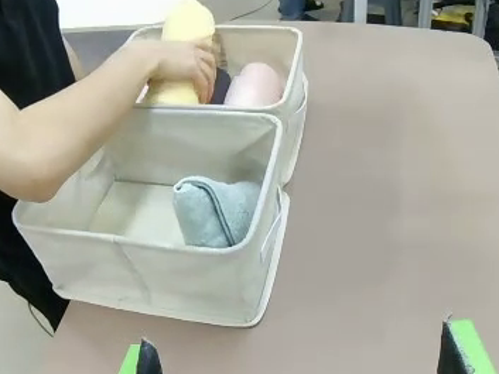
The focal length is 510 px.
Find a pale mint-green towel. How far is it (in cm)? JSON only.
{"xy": [215, 210], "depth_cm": 49.0}
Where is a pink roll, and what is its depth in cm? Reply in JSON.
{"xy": [259, 86], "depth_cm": 76.9}
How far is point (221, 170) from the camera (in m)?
0.701
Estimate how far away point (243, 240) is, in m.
0.490
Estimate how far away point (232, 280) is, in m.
0.513
